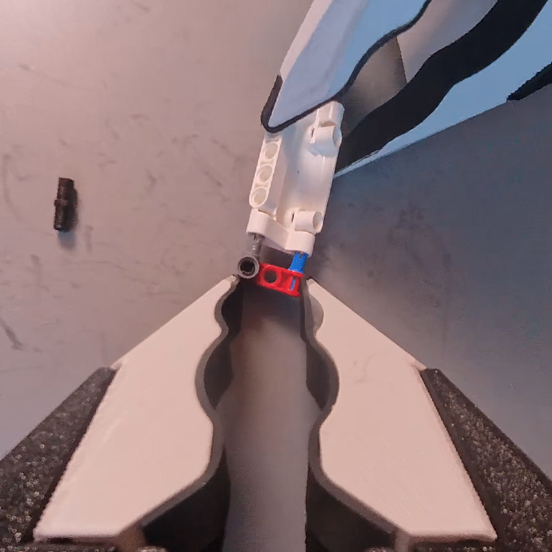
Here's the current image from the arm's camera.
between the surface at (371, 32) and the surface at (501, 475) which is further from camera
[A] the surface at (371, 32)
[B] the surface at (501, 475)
A
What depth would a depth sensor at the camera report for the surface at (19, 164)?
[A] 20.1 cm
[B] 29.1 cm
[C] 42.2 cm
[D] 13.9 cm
D
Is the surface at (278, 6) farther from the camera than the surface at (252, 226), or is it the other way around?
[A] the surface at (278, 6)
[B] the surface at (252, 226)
A
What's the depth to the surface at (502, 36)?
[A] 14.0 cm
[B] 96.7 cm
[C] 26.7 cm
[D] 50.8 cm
A
